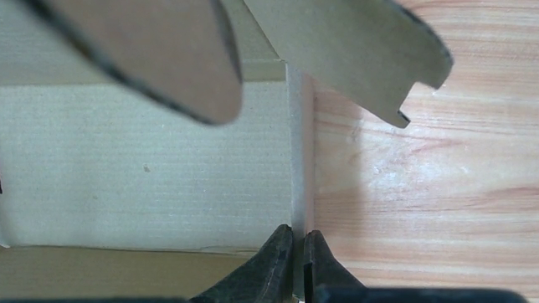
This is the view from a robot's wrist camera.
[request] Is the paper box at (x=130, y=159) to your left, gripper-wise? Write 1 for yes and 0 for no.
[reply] 1
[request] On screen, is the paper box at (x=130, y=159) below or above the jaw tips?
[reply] above
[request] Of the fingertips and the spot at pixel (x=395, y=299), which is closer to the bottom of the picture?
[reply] the spot at pixel (x=395, y=299)
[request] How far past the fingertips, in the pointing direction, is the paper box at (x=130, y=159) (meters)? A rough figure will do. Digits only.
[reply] 0.05
